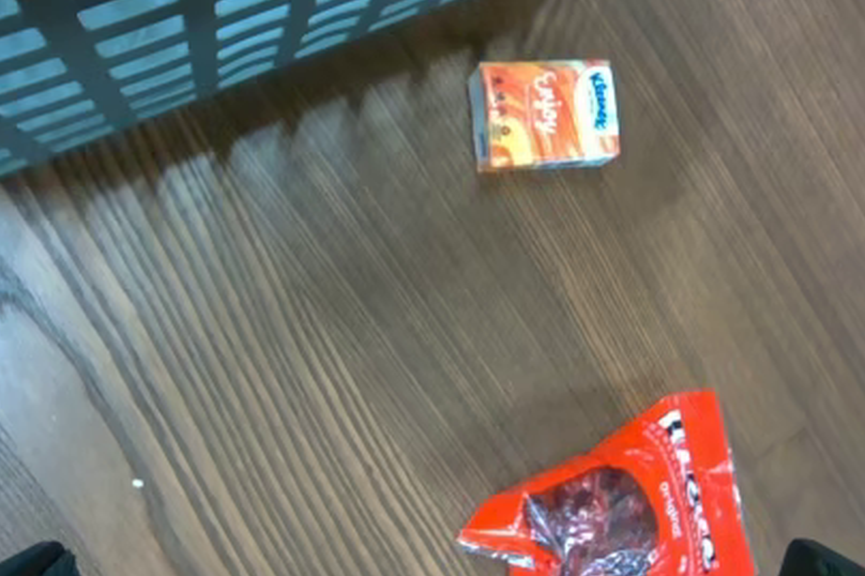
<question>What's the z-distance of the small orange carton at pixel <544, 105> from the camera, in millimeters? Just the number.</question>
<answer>357</answer>
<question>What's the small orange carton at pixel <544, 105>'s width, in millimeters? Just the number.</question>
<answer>53</answer>
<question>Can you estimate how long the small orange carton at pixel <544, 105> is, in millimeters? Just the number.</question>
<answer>76</answer>
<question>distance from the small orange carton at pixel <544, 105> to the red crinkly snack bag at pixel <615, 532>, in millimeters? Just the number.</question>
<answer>219</answer>
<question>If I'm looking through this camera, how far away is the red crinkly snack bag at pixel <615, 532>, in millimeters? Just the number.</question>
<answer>346</answer>
